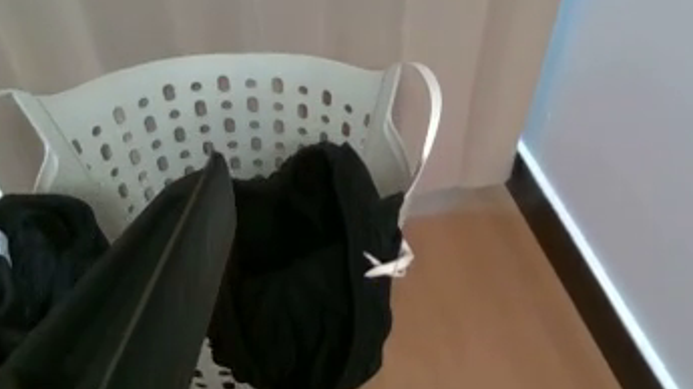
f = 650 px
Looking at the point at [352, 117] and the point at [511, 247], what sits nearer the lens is the point at [352, 117].
